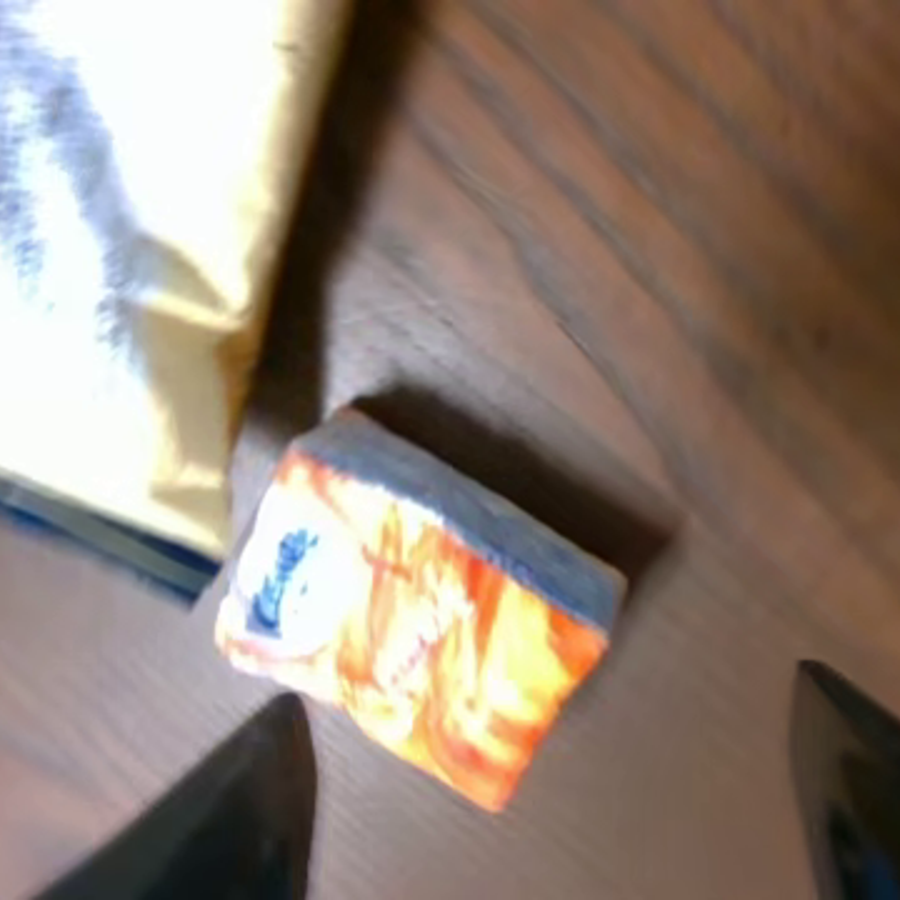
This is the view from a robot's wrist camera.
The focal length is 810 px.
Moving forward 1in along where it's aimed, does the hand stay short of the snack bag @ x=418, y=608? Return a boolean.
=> True
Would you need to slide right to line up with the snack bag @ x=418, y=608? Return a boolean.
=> False
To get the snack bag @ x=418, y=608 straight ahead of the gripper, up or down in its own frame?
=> Down
